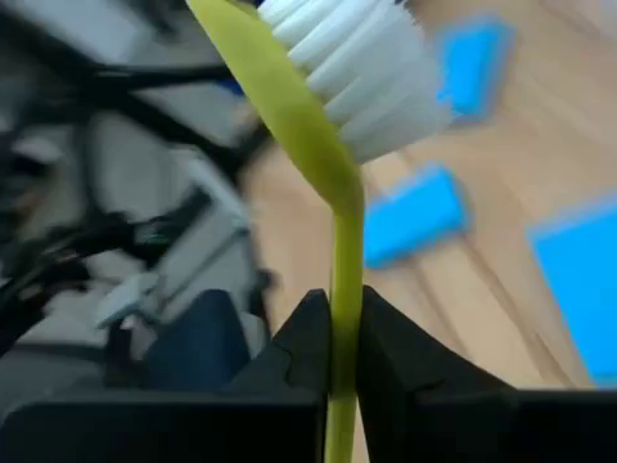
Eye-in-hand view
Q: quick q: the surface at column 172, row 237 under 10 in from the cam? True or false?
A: False
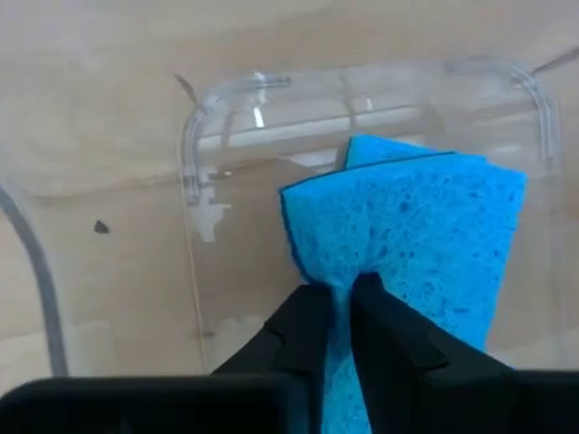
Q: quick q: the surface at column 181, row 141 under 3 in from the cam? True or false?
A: False
